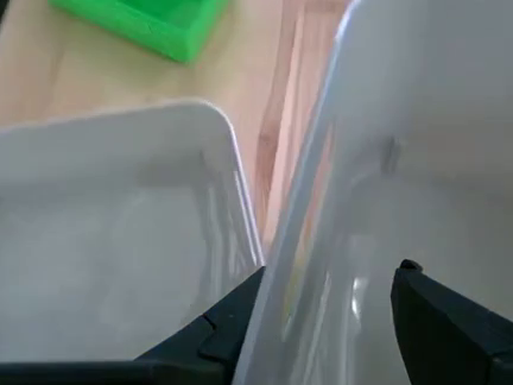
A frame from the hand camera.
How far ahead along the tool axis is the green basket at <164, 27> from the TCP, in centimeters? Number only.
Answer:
19.7
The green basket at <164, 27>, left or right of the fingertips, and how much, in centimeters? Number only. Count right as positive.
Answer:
-10.5
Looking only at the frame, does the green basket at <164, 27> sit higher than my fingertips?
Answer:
yes
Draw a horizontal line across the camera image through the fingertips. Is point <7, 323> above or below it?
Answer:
below
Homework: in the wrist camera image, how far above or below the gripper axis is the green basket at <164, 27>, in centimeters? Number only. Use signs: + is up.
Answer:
+8.4
